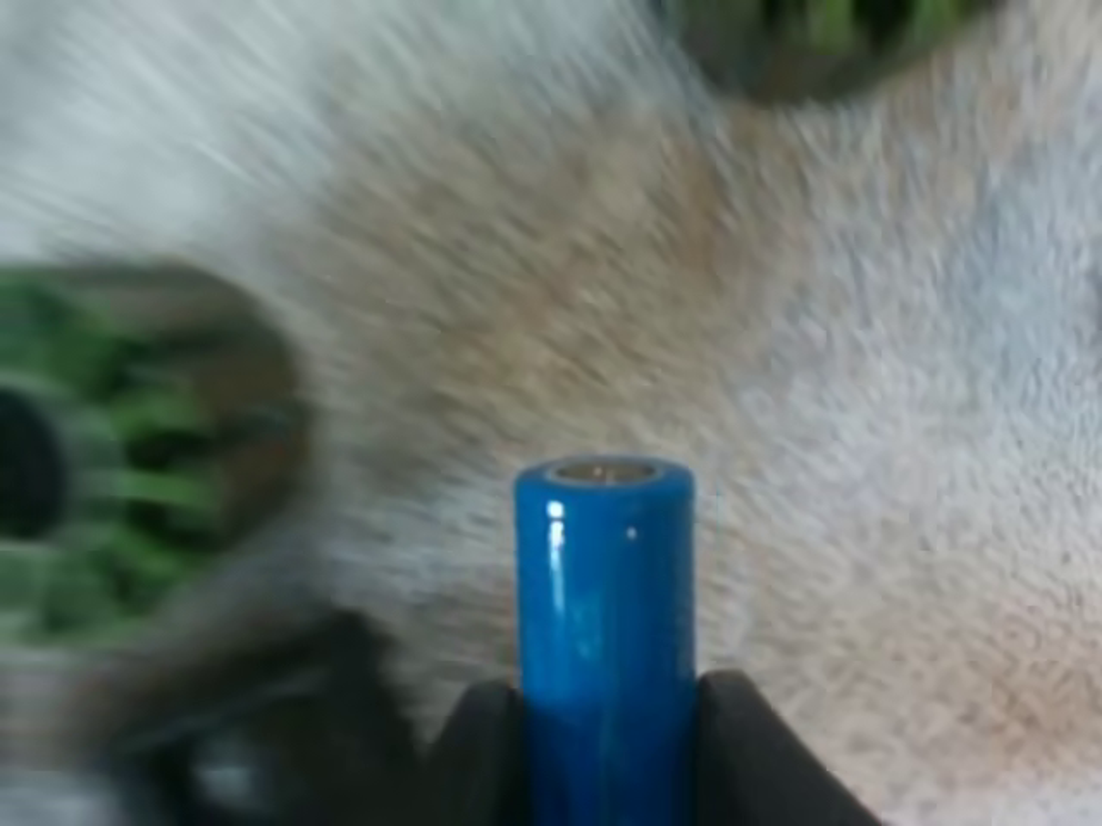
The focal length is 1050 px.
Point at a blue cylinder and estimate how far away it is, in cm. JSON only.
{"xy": [603, 520], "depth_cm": 7.6}
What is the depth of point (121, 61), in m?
0.138
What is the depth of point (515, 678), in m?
0.155
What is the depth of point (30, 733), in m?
0.162
